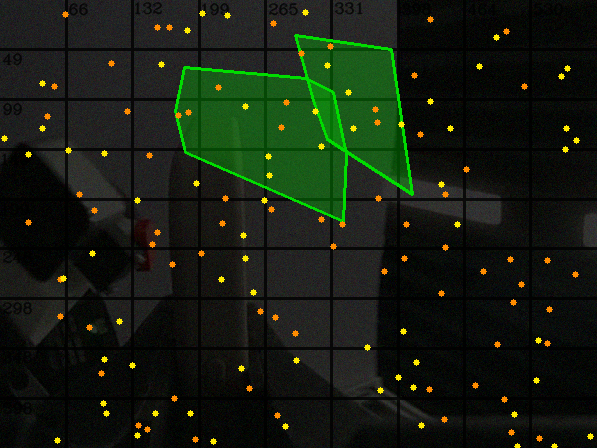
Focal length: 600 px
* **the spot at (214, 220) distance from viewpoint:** 94 mm.
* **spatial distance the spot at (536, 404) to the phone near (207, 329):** 2816 mm.
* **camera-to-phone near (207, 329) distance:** 95 mm.
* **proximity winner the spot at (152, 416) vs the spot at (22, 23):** The spot at (152, 416).
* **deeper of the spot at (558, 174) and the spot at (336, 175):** The spot at (558, 174).
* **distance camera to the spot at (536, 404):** 2623 mm.
